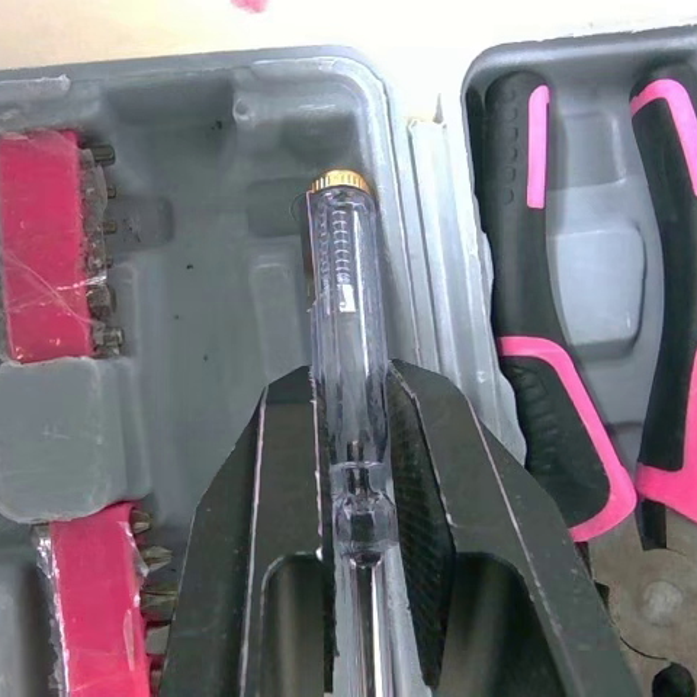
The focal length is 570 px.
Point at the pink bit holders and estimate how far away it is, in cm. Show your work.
Location: (50, 247)
Endpoints: (36, 131), (50, 358)
Size in the image = √((50 − 36)² + (358 − 131)²) = 227 px
Actual size ≈ 4.6 cm
Depth = focal length × actual size ÷ size in the image = 570 × 4.6 ÷ 227 = 11.6 cm
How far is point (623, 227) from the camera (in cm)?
12.4
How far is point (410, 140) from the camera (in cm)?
11.1
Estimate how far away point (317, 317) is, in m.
0.10
